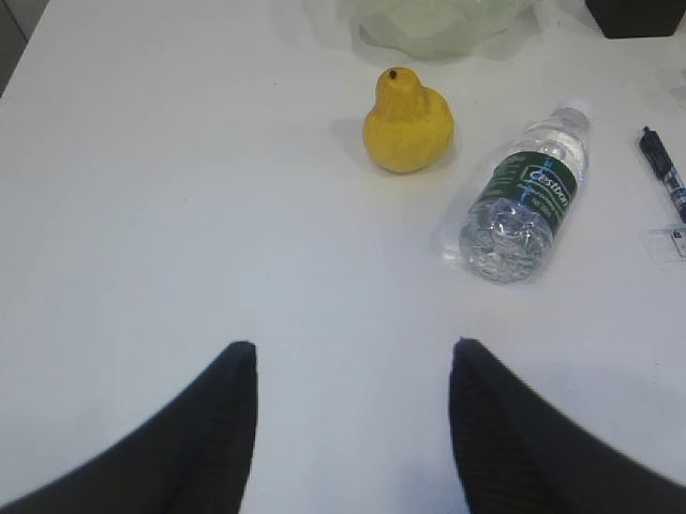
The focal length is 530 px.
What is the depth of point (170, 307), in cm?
38.0
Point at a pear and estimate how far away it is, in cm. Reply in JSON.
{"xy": [407, 119], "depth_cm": 40.8}
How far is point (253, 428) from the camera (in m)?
0.113
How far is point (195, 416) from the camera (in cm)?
8.5
